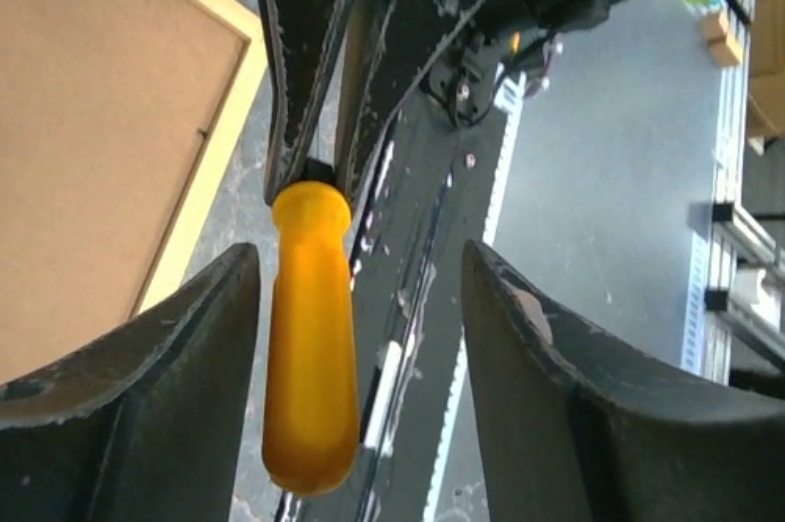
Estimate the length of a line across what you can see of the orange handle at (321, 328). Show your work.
Real size ≈ 1.5 cm
Edge pixels: (271, 326), (353, 330)
Size in pixels = √((353 − 271)² + (330 − 326)²) = 82 px
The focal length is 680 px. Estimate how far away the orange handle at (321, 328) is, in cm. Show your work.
Depth = focal length × real size ÷ size in pixels = 680 × 1.5 ÷ 82 = 12.4 cm
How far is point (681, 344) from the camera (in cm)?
72.9
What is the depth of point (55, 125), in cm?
33.4
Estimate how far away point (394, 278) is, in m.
0.475
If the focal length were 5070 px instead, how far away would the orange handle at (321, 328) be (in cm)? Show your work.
Depth = focal length × real size ÷ size in pixels = 5070 × 1.5 ÷ 82 = 92.7 cm
